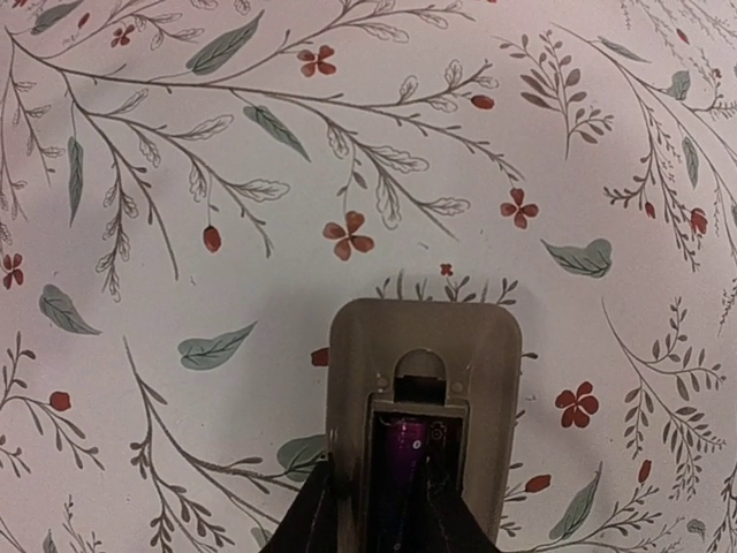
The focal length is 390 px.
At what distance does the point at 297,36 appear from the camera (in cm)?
12.1

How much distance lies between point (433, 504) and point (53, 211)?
0.501 ft

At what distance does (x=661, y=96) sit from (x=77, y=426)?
0.872 feet

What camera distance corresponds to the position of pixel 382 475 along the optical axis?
0.084 meters

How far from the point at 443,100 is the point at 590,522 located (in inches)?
6.30

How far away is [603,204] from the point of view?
0.393 feet

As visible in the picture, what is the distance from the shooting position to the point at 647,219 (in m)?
0.120

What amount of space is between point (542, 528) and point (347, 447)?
0.086 meters

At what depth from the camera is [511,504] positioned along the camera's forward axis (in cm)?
10.9

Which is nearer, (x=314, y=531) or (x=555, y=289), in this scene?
(x=314, y=531)

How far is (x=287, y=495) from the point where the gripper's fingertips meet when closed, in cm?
3.4

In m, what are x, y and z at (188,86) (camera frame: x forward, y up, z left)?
(0.117, 0.066, 0.064)

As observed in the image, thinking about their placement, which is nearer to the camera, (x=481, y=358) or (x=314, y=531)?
(x=314, y=531)

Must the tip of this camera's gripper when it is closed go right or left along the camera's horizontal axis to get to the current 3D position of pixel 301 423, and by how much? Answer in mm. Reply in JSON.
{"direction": "left", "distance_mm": 22}

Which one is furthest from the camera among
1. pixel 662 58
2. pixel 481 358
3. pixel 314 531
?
pixel 662 58

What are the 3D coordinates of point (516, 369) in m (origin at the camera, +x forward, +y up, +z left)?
(0.090, -0.023, -0.036)

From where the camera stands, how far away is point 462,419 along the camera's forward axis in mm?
86

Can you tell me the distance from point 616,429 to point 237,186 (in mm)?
152

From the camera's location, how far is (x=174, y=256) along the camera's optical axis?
0.367 feet

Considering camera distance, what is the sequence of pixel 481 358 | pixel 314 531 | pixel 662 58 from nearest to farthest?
1. pixel 314 531
2. pixel 481 358
3. pixel 662 58

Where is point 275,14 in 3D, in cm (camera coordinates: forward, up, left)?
(12.1, 9.6, 3.5)

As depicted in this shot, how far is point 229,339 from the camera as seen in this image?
4.35 inches

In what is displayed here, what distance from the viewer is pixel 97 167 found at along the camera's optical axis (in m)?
0.113

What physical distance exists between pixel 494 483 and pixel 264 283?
0.084 meters

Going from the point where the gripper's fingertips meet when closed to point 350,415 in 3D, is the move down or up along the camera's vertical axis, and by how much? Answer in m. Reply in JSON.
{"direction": "up", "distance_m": 0.020}

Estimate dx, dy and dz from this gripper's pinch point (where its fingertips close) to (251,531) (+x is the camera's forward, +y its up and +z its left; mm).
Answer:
(12, -31, 40)
